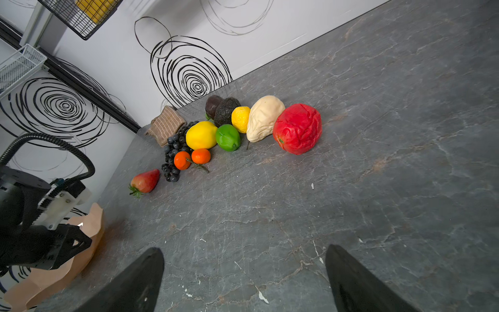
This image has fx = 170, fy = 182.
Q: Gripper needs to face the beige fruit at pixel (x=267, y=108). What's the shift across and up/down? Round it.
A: right: 5 centimeters / up: 2 centimeters
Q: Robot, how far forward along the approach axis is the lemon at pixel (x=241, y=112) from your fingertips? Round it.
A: 30 centimeters
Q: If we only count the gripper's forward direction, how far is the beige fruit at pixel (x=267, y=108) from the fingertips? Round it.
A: 25 centimeters
